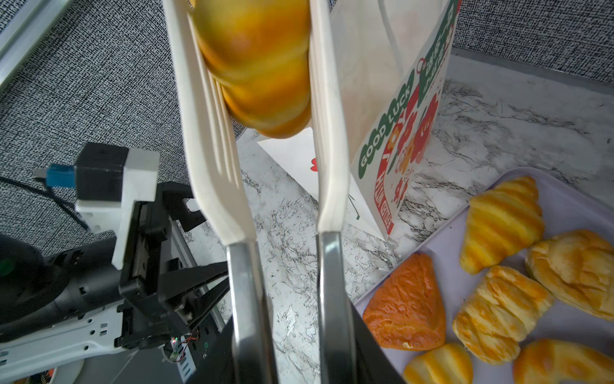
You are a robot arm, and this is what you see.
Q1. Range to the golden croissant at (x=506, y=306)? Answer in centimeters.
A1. Somewhere near 25.8 centimeters.

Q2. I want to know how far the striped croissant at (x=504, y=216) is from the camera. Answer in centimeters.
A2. I'd say 27.8 centimeters.

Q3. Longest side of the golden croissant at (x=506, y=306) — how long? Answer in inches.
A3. That's around 4.2 inches.

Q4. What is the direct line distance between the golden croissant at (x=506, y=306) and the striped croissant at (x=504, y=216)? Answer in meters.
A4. Roughly 0.101 meters in a straight line.

